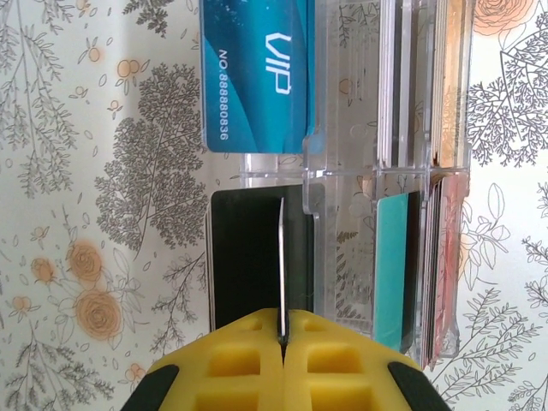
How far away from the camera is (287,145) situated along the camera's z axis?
0.121 m

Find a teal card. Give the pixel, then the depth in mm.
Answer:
(392, 265), 143 mm

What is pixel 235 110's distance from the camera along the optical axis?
4.16 inches

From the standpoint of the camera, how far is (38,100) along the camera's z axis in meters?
0.237

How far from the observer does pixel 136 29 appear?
0.710 ft

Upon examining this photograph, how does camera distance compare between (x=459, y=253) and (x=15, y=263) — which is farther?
(x=15, y=263)

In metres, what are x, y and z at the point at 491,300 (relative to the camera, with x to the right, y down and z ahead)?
(0.128, 0.057, 0.197)

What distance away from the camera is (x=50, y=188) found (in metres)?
0.244

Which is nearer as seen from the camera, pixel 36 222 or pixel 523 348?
pixel 523 348

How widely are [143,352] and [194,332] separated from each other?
46 millimetres

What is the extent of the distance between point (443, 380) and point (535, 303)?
0.072 m

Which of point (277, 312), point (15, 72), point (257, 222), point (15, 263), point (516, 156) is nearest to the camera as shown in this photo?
point (277, 312)

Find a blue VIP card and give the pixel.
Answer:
[257, 77]

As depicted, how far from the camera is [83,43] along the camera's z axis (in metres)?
0.224

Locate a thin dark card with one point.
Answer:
[281,261]

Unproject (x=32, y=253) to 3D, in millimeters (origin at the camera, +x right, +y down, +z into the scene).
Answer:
(-189, 36, 254)

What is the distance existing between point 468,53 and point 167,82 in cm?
18.1

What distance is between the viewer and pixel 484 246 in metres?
0.194

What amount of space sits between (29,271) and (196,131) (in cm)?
17.6

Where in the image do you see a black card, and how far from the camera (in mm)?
(244, 257), 108 mm

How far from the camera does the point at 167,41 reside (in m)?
0.213
